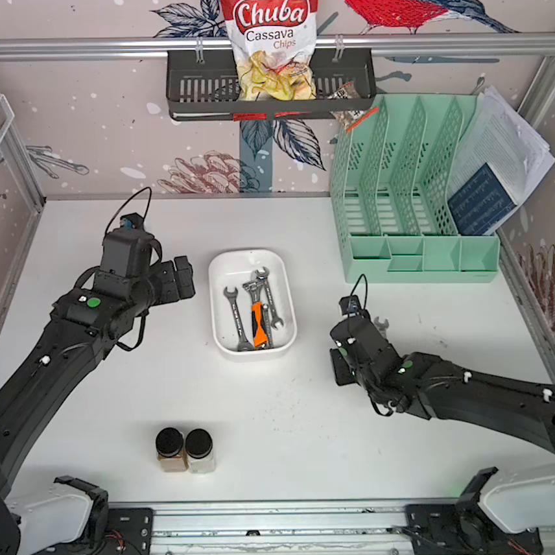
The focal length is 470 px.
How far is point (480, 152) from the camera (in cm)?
107.2
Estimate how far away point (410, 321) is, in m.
1.00
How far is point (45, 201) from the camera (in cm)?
125.9
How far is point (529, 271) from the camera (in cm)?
111.2
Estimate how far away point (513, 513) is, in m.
0.61
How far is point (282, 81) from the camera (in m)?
0.89
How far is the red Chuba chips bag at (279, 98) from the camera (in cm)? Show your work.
Opposite edges: (244, 98), (314, 98)
Real size ≈ 13.4 cm
Size in pixels = 314 - 244 = 70 px
Distance from the camera = focal length × real size / size in pixels = 470 × 13.4 / 70 = 90.0 cm
